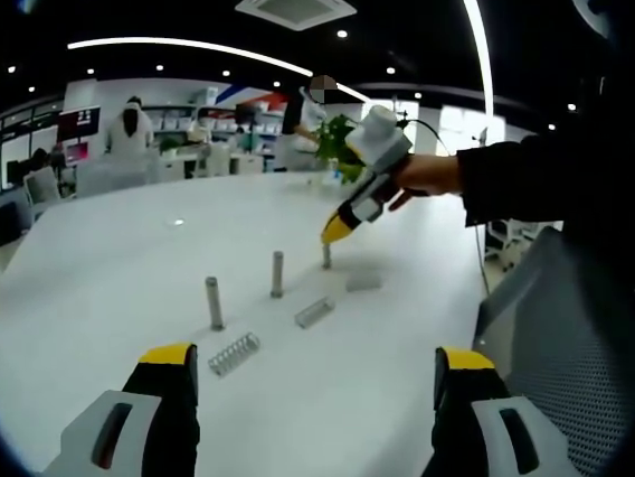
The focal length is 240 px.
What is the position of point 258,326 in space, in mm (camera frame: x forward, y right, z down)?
(232, -62, 92)

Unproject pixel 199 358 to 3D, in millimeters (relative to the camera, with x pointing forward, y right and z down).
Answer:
(176, -107, 108)

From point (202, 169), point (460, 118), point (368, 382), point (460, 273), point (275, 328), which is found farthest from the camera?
point (460, 118)

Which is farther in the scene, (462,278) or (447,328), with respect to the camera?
(462,278)

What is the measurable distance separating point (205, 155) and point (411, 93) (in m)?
4.33

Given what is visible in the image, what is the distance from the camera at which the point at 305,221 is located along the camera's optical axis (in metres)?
0.59

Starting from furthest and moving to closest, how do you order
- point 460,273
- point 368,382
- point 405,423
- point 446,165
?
point 460,273 > point 446,165 > point 368,382 > point 405,423

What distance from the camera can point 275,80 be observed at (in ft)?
14.61

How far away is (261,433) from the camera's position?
122 mm

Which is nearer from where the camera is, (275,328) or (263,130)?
(275,328)

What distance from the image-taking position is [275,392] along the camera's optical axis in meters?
0.16

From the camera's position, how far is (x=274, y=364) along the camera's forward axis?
0.19 m

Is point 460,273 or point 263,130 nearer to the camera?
point 460,273

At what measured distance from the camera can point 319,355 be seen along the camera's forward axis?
0.20 meters

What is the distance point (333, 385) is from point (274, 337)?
0.257 feet

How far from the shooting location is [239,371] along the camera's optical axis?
6.86 inches

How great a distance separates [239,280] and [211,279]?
4.40 inches

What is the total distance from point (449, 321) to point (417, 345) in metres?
0.07

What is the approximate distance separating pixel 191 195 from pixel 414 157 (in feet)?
2.40

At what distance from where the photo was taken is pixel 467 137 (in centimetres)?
372.1

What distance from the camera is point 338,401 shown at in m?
0.16

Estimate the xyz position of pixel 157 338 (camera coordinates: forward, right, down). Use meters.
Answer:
(0.183, -0.161, 0.100)

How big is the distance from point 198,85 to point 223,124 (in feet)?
3.53
